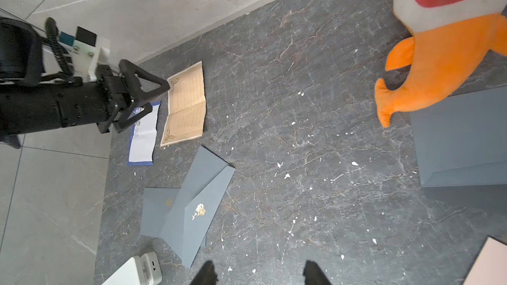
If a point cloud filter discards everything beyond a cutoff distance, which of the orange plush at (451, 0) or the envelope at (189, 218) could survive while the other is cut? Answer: the orange plush
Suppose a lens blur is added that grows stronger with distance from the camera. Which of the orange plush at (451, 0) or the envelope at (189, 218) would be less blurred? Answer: the orange plush
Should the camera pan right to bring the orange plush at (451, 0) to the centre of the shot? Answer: yes
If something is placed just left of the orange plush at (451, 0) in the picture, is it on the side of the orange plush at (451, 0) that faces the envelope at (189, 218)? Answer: yes
